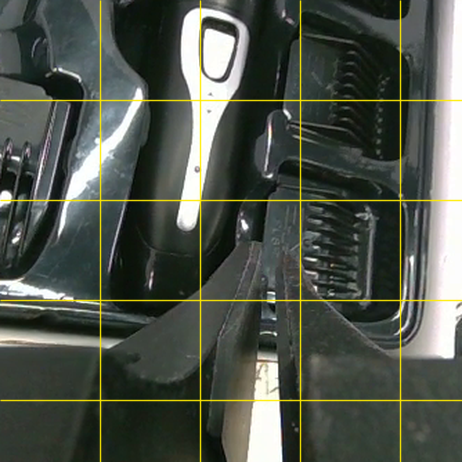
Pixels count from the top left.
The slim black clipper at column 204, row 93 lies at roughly 18.2 centimetres from the camera.
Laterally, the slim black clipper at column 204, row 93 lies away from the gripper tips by 2.2 centimetres to the left.
